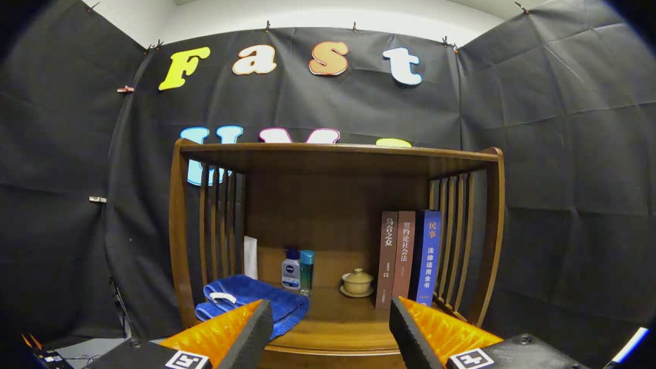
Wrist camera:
In this photo, of the surface at 350,332 and the surface at 152,247, the more distant one is the surface at 152,247.
The surface at 395,84 has a depth from the camera of 46 inches.
The direct distance between the surface at 395,84 and the surface at 409,258 works out to 40 inches.
When the surface at 212,75 and the surface at 426,339 are compared by camera distance, the farther is the surface at 212,75.
In the real scene, the surface at 426,339 and the surface at 156,312 are separated by 60 inches, point to point.
